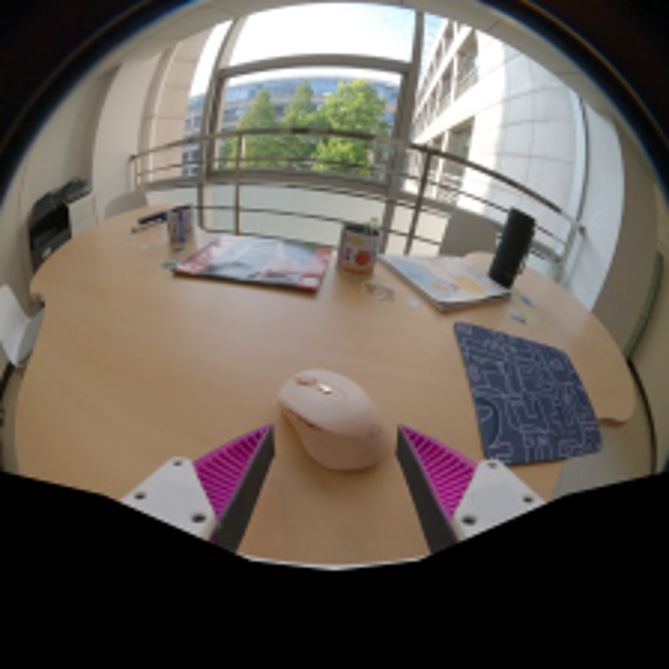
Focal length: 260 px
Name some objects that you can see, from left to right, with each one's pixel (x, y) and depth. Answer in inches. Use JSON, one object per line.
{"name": "white printed mug", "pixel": [180, 222], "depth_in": 19.6}
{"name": "red magazine", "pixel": [225, 258], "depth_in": 18.2}
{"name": "beige computer mouse", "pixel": [335, 422], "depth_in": 7.5}
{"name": "white printed mug", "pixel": [359, 246], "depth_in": 16.9}
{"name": "white magazine", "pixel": [446, 282], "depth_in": 19.4}
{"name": "white chair", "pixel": [464, 231], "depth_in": 47.0}
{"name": "black cylindrical speaker", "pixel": [518, 234], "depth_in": 19.7}
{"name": "dark blue mouse pad", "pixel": [533, 404], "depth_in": 10.6}

